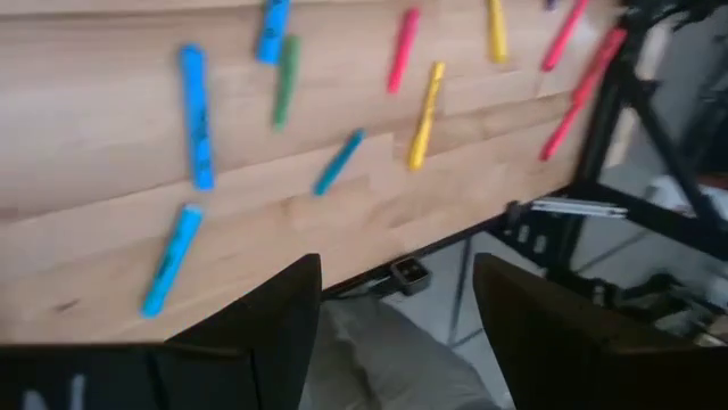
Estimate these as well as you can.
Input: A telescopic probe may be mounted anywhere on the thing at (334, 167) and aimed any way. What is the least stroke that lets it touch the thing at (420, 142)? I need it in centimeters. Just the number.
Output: 7.6
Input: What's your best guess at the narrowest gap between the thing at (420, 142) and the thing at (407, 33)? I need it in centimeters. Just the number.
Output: 4.6
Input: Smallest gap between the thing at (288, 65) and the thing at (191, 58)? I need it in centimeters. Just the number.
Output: 6.1
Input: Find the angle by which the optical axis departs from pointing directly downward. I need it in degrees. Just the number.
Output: 42
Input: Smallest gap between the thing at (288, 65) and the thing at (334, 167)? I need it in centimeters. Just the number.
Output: 7.3
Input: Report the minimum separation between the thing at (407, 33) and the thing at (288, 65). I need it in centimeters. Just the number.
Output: 10.7
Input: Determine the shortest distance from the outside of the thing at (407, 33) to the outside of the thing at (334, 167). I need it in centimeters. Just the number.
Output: 5.1
